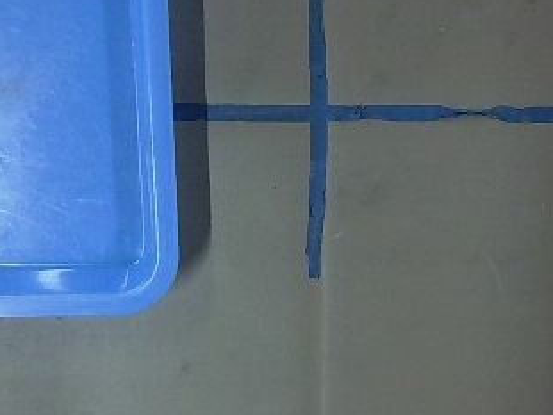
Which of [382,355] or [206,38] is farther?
[382,355]

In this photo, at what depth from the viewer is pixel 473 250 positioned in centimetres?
50.5

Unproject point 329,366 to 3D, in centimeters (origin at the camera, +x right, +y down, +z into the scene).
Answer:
(3.3, 10.1, 52.5)

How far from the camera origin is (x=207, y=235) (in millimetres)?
511

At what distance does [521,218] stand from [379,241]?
0.089 meters

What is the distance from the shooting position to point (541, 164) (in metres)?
0.493

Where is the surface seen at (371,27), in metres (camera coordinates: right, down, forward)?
(0.056, -0.105, 0.481)

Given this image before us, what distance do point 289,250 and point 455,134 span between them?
0.123 meters

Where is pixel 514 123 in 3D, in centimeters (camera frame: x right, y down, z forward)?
(14.3, -5.0, 48.9)

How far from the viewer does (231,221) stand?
50.8 centimetres

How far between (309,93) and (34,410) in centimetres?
26.7

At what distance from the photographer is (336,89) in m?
0.489

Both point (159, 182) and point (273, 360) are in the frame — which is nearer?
point (159, 182)

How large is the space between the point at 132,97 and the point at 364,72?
0.137 meters

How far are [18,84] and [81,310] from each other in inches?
5.39

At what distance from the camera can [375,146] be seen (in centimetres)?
49.5

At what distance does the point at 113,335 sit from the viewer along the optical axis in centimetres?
52.8

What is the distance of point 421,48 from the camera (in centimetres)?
48.2

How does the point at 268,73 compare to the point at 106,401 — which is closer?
the point at 268,73

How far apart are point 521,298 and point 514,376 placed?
0.053 m

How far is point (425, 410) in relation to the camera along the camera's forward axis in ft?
1.732
